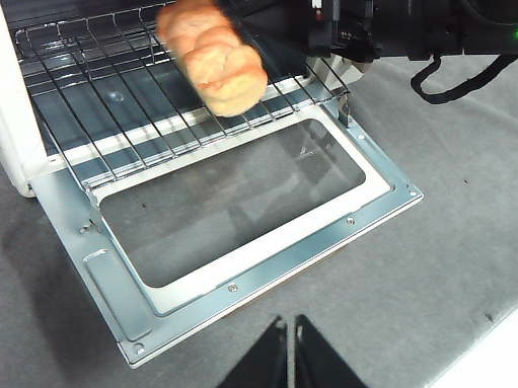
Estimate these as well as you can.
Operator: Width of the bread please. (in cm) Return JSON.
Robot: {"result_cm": 5.2}
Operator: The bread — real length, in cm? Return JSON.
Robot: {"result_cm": 9.9}
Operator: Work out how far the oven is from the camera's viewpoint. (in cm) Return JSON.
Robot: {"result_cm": 41.0}
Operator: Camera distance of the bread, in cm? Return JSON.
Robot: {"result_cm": 35.8}
